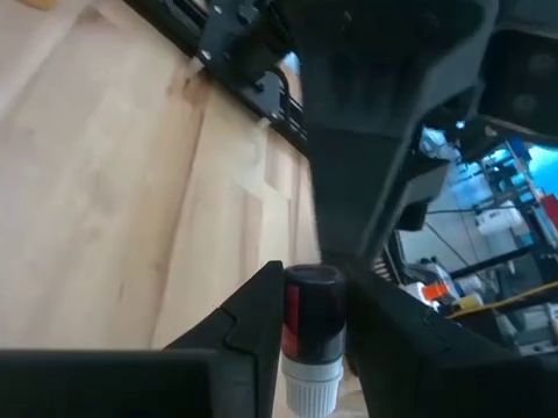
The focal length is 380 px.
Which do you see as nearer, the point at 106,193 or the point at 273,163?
the point at 106,193

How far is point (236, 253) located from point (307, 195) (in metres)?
0.175

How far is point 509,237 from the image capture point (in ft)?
13.989

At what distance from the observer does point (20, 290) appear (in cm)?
20.7

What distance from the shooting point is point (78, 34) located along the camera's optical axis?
1.040ft

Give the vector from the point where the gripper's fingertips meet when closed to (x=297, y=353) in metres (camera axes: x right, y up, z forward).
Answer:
(-0.008, -0.018, -0.011)

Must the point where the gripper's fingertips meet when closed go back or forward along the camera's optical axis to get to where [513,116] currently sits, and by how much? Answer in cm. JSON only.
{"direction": "forward", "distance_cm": 5.0}

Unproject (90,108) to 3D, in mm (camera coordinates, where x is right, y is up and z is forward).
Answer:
(-146, 78, 294)

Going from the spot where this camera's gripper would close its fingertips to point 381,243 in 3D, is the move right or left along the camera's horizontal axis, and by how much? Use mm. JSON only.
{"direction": "right", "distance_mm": 24}

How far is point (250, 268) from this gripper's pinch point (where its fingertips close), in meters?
0.252

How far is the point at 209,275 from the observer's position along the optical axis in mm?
314

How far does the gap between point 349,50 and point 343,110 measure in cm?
2.1

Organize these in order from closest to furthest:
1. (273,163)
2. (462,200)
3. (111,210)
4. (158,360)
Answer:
(158,360), (111,210), (273,163), (462,200)

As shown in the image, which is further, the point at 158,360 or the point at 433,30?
the point at 433,30

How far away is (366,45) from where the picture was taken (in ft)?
0.381

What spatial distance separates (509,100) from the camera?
155 millimetres

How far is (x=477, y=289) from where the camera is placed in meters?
3.325

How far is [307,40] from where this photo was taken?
4.72 inches

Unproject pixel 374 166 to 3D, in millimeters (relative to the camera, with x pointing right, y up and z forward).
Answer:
(27, 12, 106)

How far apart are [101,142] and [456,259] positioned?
4274 millimetres

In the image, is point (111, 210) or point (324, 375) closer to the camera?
point (324, 375)

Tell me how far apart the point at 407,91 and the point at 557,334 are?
9.714 ft

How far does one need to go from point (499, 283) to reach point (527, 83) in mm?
3681

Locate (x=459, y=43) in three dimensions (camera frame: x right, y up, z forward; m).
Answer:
(0.052, 0.047, 0.106)

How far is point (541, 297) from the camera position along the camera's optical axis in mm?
2488

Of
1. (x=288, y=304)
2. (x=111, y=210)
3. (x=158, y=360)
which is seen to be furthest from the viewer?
(x=111, y=210)

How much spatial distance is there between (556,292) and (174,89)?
9.599 feet
